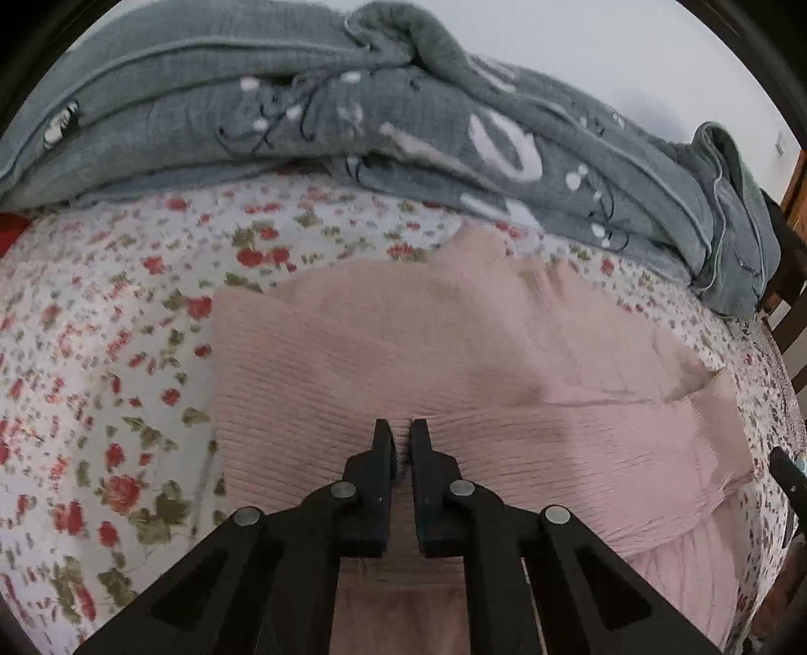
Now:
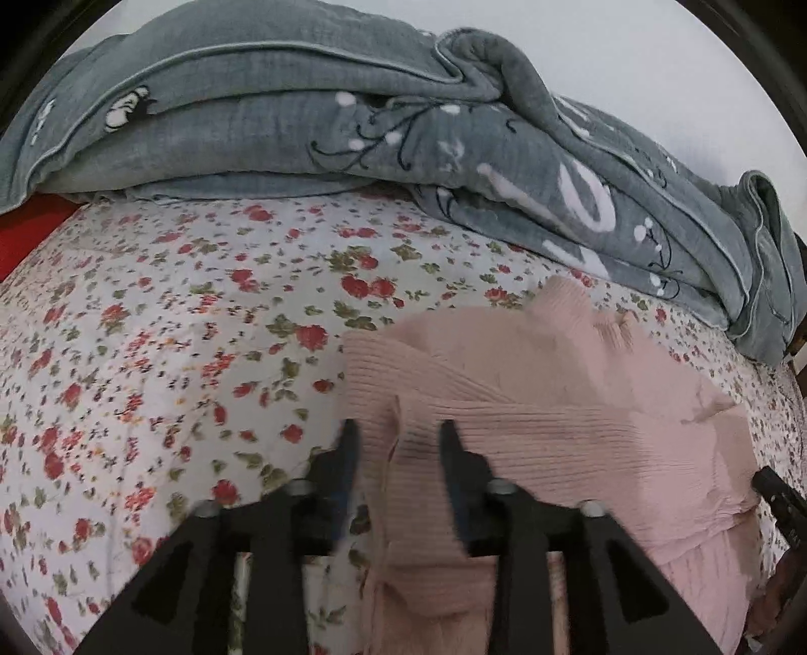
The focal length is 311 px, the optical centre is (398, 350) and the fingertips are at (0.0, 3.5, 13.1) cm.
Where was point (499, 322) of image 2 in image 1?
[391, 274]
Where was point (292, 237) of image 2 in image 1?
[202, 221]
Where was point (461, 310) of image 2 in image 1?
[349, 265]
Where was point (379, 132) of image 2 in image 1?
[280, 109]
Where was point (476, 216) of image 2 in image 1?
[387, 178]
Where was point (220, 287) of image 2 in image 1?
[132, 274]
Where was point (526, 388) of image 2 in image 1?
[414, 337]
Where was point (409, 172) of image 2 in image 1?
[313, 143]
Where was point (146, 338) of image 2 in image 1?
[70, 328]
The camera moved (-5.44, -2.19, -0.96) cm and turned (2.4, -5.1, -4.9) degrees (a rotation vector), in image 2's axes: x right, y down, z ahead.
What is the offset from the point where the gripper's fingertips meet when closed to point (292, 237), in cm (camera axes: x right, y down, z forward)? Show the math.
Match in image 1: (202, 221)
Lens distortion: too large to triangulate
Estimated depth ≈ 25.8 cm
Right of the camera ≈ -9.7 cm
Down from the camera ≈ -10.3 cm
From the fingertips = (right, down, depth) - fingertips = (-9.7, -10.3, 25.8) - (0.0, 3.5, 13.1) = (-9.7, -13.8, 12.7) cm
If I closed now, would that point be between the fingertips? no
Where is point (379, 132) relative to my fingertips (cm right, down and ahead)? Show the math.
Match in image 1: (280, 109)
Lens distortion: too large to triangulate
Estimated depth ≈ 23.9 cm
Right of the camera ≈ -1.8 cm
Down from the camera ≈ -20.6 cm
From the fingertips = (right, down, depth) - fingertips = (-1.8, -20.6, 23.9) - (0.0, 3.5, 13.1) = (-1.8, -24.1, 10.8) cm
If I closed now, would that point be between the fingertips? no
